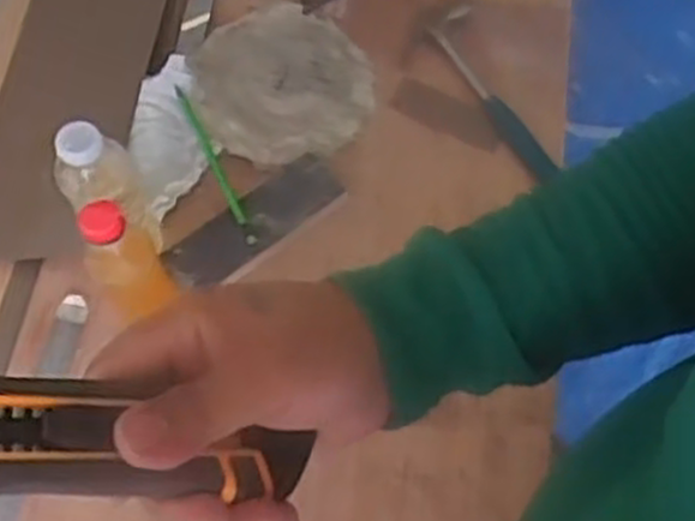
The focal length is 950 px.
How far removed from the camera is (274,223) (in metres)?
0.869

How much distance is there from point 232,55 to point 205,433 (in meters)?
0.673

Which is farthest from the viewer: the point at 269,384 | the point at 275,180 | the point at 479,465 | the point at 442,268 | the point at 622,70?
the point at 622,70

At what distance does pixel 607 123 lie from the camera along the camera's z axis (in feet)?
5.623

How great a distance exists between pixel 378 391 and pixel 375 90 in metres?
0.601

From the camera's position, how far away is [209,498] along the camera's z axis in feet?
1.199

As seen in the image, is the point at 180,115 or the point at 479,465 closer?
the point at 479,465

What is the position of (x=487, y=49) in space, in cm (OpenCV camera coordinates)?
(15.3, -22.9, 100.9)

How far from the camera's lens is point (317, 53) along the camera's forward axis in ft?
3.142

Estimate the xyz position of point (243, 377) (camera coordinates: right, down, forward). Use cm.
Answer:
(-3.7, 4.2, 35.3)

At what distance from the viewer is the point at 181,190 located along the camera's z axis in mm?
892

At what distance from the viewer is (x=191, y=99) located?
91.0cm

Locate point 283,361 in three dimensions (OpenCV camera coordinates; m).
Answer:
(-0.023, 0.037, 0.359)

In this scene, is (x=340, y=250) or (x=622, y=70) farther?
(x=622, y=70)

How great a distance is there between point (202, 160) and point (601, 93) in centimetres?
105.1

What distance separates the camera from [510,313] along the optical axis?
40.4 centimetres

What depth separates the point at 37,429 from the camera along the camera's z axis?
1.074ft

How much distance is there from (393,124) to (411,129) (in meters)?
0.019

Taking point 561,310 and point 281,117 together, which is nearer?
point 561,310

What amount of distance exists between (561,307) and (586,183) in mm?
68

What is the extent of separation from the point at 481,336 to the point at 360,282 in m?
0.056

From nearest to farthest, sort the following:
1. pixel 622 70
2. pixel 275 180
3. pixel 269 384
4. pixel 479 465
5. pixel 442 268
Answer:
pixel 269 384 → pixel 442 268 → pixel 479 465 → pixel 275 180 → pixel 622 70

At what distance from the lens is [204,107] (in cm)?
90.7
